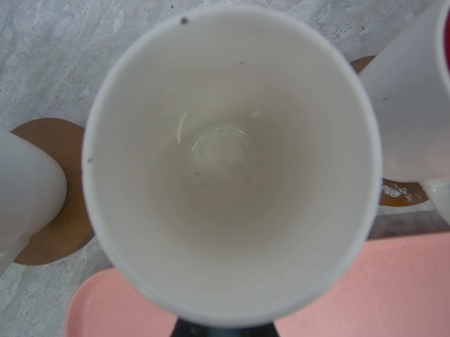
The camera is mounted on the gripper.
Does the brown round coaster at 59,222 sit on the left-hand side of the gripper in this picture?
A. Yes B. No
A.
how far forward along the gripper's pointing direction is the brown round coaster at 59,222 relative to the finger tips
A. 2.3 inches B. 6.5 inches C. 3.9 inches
A.
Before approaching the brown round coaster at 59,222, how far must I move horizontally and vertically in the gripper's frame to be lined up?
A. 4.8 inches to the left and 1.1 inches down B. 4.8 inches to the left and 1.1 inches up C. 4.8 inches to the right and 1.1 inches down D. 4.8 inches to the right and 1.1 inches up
A.
